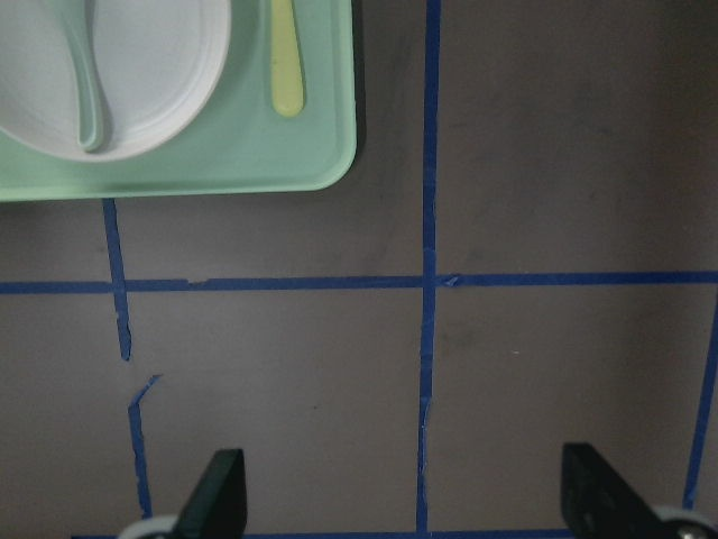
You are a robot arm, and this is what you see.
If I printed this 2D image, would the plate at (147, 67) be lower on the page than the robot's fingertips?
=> No
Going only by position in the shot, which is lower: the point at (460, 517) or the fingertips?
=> The point at (460, 517)
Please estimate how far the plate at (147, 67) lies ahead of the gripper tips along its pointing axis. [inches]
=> ~8.8 inches
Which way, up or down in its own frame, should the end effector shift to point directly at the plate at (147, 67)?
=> Up
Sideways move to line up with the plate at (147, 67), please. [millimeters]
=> Left 165 millimeters
